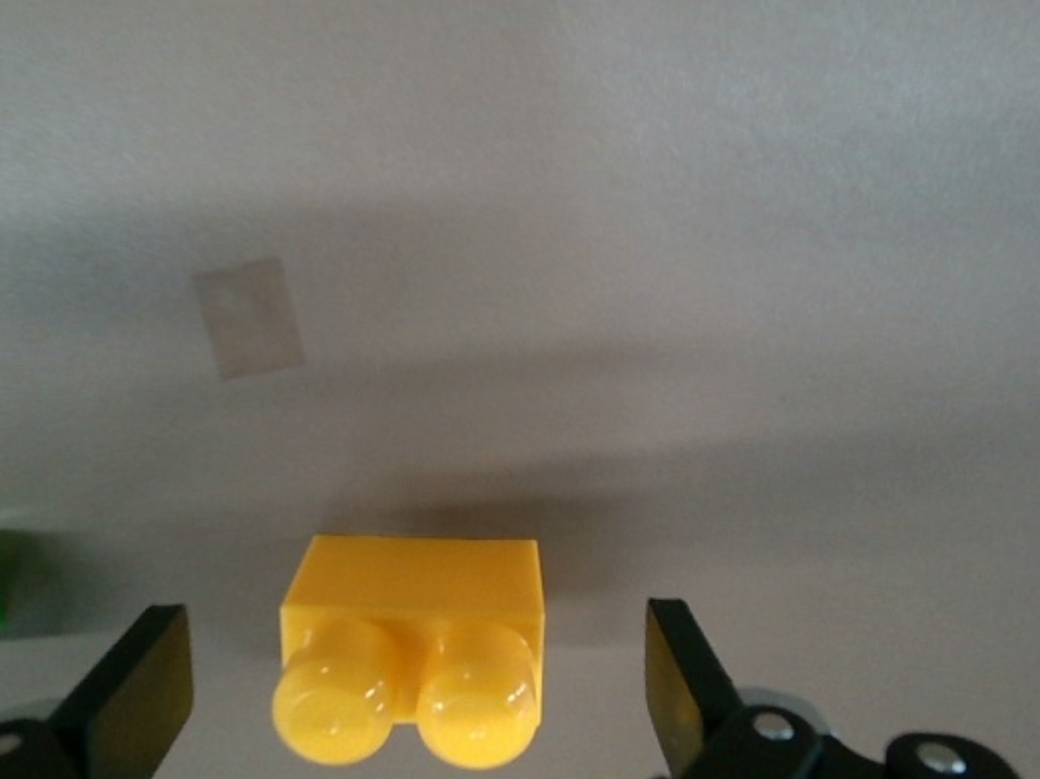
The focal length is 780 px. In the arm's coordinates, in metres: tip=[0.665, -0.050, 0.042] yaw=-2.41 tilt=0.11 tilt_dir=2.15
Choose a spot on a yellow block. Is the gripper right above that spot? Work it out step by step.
Yellow block: pixel (405, 630)
Spot straight below the gripper: (436, 511)
Gap right in the picture ≈ -0.006 m
Gap up in the picture ≈ -0.014 m
Picture right, in the arm's axes = (cos(yaw), sin(yaw)) = (cos(-2.41), sin(-2.41)) = (-0.744, -0.668)
Picture up, in the arm's axes = (-sin(yaw), cos(yaw)) = (0.668, -0.744)
Move = gap right * picture right + gap up * picture up = -0.006 * (-0.744, -0.668) + (-0.014) * (0.668, -0.744) = (-0.005, 0.014) m
Target = tip + move = (0.665, -0.050) + (-0.005, 0.014) = (0.660, -0.036) m
Length of the move = sqrt((-0.005)^2 + 0.014^2) = 0.015 m
Lined up (within 0.02 m)? 0.015 < 0.02, so yes
